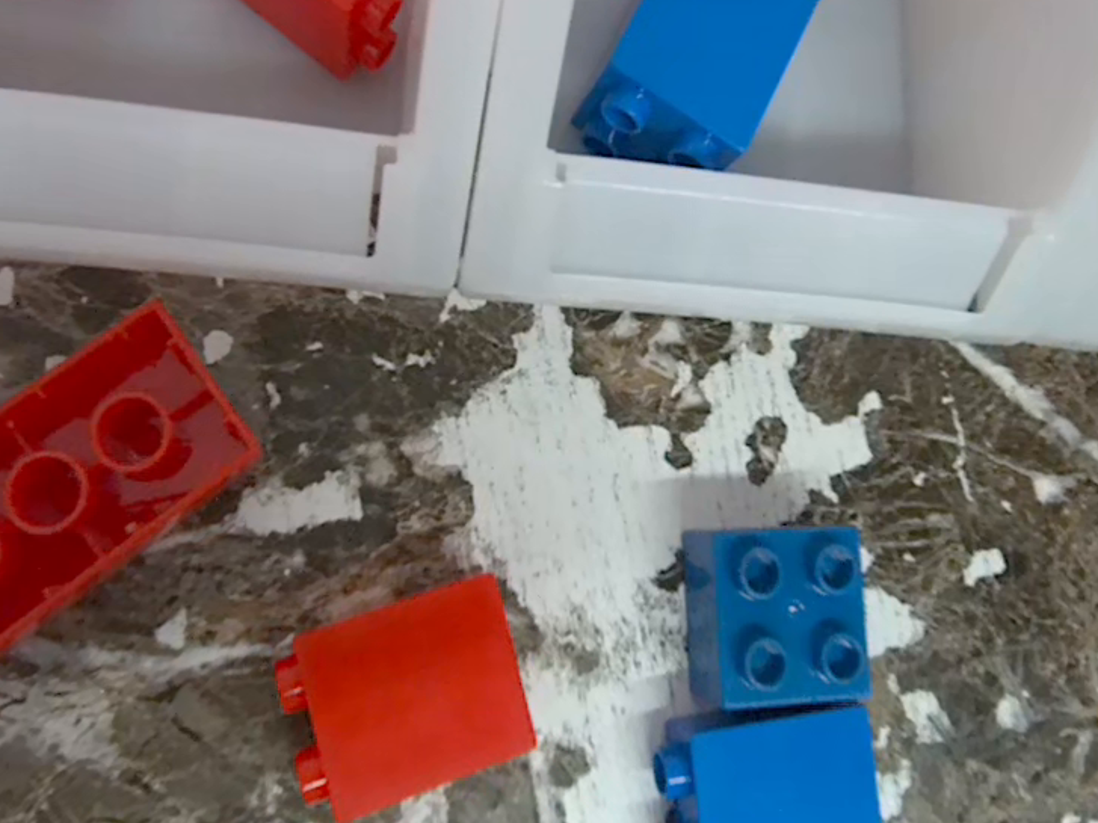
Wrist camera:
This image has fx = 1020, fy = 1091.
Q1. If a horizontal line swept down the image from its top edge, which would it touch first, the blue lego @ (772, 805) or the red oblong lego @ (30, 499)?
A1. the red oblong lego

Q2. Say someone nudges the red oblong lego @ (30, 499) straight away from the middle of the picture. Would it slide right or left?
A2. left

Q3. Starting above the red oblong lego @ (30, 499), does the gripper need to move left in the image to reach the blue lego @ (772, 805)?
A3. no

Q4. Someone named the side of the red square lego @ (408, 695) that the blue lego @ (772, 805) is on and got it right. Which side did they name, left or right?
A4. right

